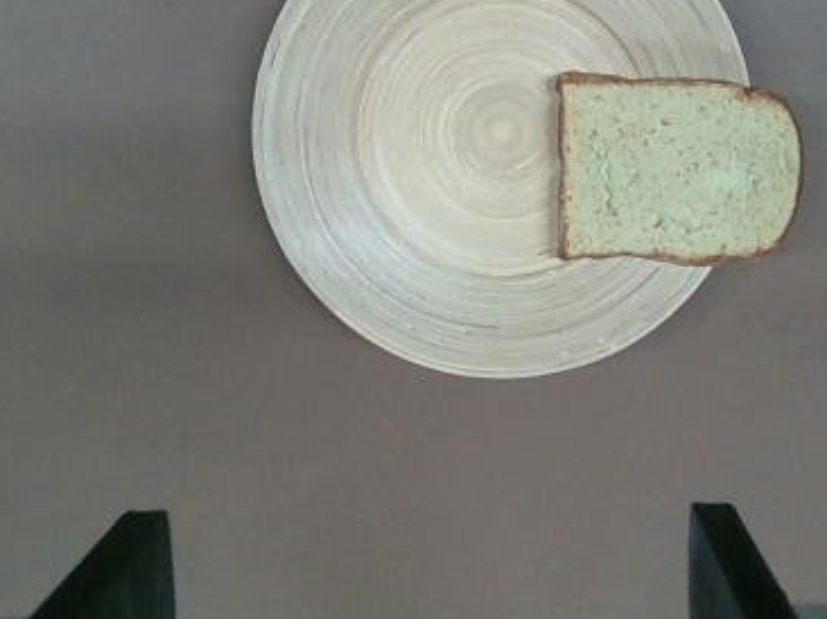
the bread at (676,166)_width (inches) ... 5.5
